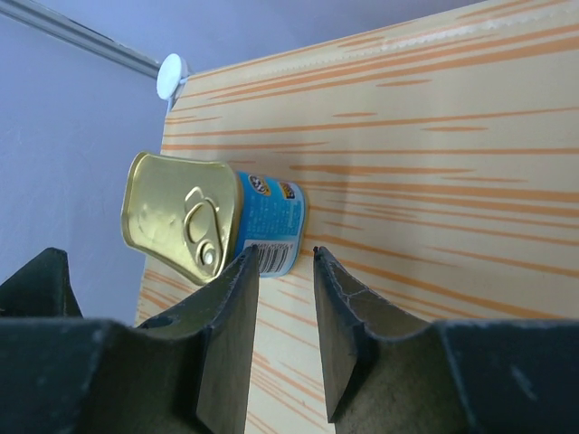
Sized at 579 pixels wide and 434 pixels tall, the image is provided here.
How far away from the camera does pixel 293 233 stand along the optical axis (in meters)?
0.168

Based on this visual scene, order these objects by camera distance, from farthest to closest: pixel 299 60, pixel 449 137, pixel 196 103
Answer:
pixel 196 103, pixel 299 60, pixel 449 137

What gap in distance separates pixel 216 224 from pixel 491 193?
0.103 metres

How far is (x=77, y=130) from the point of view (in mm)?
663

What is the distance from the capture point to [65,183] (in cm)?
66.4

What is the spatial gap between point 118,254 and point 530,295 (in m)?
0.791

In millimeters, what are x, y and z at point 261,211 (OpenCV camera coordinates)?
(-12, -3, 150)

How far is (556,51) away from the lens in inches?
4.36

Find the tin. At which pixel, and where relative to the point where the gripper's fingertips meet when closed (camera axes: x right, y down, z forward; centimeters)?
(209,217), offset (-3.1, -1.7, -0.3)

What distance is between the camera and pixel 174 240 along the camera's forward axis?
0.163 m

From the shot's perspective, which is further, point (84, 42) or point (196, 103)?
point (84, 42)

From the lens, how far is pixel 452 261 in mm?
128

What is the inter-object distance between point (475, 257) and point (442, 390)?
10.3cm

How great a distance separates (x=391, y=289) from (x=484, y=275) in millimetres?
36

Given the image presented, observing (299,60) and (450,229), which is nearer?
(450,229)

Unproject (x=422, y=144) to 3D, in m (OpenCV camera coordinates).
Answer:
(0.053, -0.029, 0.139)

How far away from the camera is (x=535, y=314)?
109 mm

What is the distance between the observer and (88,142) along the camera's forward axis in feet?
2.234
